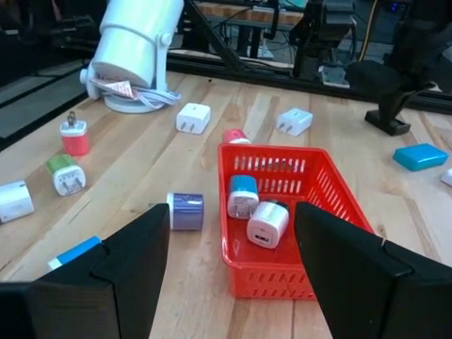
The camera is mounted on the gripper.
(1) Between the red basket at pixel column 294, row 172 and the light-blue plug block at pixel column 420, row 156, which object is the closer one to the gripper's fingertips? Format: JSON
Solution: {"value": "red basket"}
(2) Which side of the jaws is the white plug block at pixel column 194, row 114 on in the picture, left or right? Format: JSON
Solution: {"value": "left"}
(3) Within the camera frame, is the white plug block at pixel column 194, row 114 situated up or down from the red basket at pixel column 294, row 172? Format: JSON
Solution: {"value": "up"}
